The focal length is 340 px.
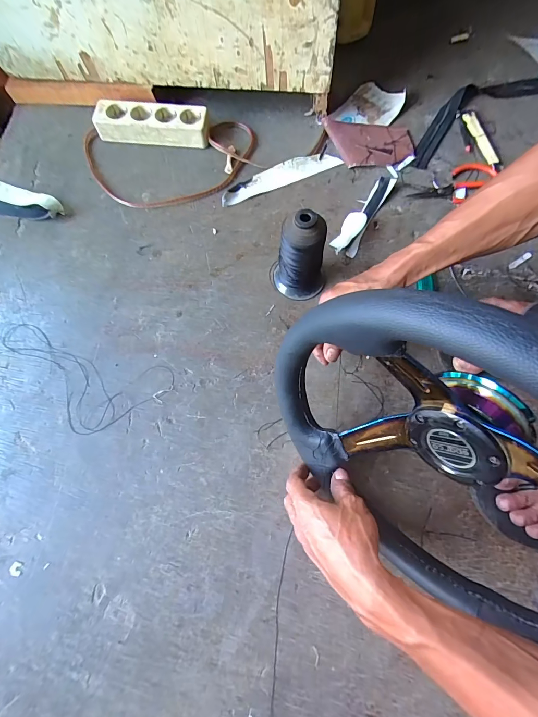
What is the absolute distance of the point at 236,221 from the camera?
1.857 ft

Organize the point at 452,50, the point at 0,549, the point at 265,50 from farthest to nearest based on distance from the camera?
the point at 452,50 > the point at 265,50 > the point at 0,549

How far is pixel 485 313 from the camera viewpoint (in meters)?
0.17

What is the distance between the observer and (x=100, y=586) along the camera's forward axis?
41.3 centimetres

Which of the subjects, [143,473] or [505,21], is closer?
[143,473]

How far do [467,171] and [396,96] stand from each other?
19.2 centimetres

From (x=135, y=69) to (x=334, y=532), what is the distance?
2.500ft

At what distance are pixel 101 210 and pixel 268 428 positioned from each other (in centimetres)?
46.2

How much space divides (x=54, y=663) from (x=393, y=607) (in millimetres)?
399

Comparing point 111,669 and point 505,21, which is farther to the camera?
point 505,21

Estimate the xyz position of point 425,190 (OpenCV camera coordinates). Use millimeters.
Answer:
(268, -288, 578)

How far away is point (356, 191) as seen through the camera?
0.58 meters

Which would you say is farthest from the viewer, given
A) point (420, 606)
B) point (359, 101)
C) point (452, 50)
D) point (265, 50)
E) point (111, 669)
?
point (452, 50)

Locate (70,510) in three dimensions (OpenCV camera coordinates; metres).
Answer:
(-0.258, 0.198, 0.437)

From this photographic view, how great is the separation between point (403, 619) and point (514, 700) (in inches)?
2.86

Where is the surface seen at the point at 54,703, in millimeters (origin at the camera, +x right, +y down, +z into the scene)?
(-240, 387, 377)

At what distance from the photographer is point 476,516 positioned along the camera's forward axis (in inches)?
16.77

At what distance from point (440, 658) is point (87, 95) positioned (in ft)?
2.98

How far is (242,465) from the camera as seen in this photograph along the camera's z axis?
0.45 metres

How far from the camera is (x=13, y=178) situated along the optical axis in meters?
0.59

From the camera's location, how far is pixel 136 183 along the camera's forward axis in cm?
58.8

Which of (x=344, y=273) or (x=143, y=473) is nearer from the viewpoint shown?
(x=143, y=473)

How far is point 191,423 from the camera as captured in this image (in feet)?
1.55
